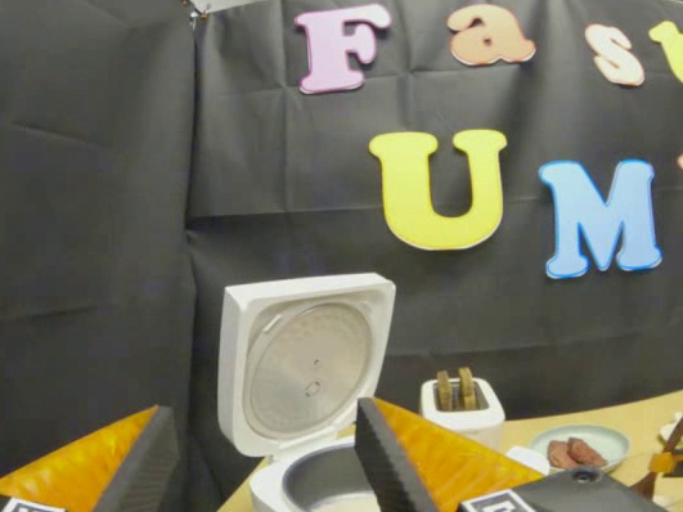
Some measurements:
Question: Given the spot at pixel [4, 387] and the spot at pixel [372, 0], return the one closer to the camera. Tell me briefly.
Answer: That would be the spot at pixel [4, 387].

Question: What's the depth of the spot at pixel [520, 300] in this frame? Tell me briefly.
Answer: It's roughly 94.2 centimetres from the lens.

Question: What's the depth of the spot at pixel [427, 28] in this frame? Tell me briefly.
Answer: Approximately 103.7 centimetres.

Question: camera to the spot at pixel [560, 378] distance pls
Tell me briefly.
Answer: I'd estimate 89.5 centimetres.

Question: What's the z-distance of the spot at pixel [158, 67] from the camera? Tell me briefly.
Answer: 101.9 centimetres.

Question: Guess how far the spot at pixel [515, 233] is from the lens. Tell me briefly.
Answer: Roughly 95.6 centimetres.

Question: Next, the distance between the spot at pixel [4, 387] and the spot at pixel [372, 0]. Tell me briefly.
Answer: Around 151.8 centimetres.

